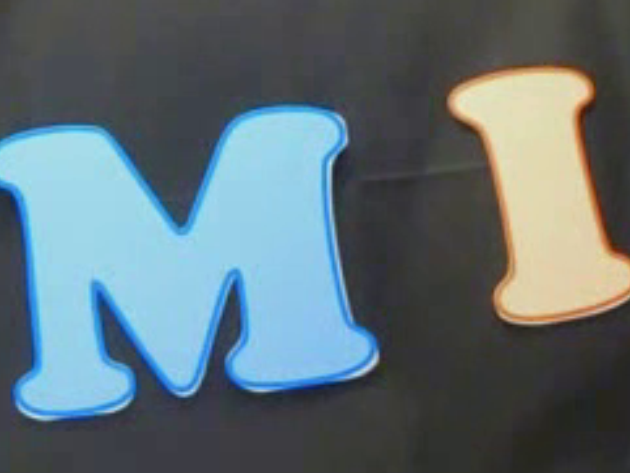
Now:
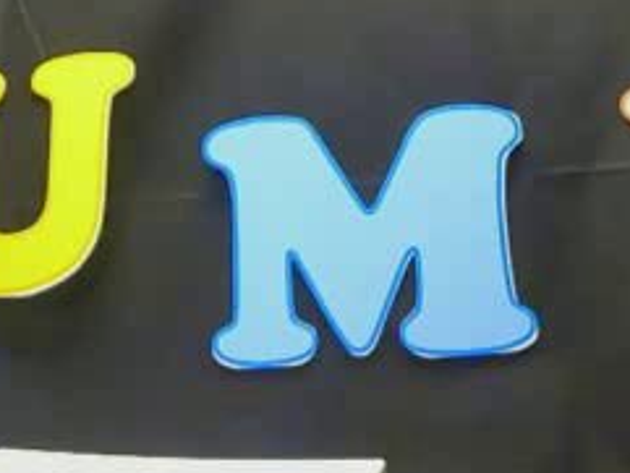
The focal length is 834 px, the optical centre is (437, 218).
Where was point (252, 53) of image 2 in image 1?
[38, 53]
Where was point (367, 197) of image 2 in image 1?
[178, 214]
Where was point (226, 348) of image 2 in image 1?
[30, 397]
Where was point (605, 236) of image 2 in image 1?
[438, 245]
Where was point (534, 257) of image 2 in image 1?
[367, 272]
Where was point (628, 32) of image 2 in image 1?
[453, 24]
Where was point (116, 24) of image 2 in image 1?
out of view
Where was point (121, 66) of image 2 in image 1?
out of view
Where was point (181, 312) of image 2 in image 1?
out of view
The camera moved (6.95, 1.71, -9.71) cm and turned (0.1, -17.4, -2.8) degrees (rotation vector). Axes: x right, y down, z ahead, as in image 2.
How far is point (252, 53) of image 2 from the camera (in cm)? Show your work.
Match in image 1: (38, 53)
Lens distortion: too large to triangulate
Estimated depth ≈ 90.1 cm
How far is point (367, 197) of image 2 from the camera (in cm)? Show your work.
Match in image 1: (178, 214)
Lens distortion: too large to triangulate
Estimated depth ≈ 88.3 cm
